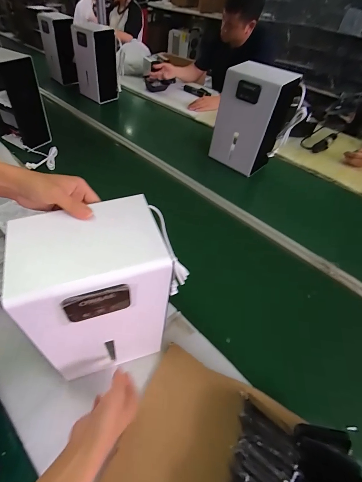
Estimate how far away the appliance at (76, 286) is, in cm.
44.9
